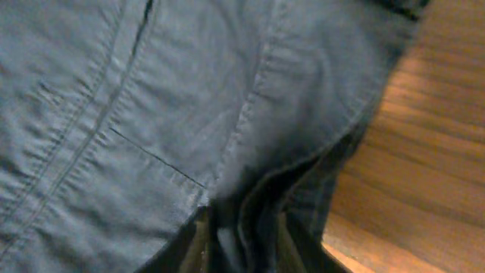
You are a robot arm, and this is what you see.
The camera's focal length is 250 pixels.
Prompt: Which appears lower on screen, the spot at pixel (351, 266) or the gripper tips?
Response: the spot at pixel (351, 266)

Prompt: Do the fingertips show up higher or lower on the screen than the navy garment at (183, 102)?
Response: lower

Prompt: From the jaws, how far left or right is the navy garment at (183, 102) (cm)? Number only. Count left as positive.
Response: 3.2

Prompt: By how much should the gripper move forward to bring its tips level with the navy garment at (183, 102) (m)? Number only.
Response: 0.060

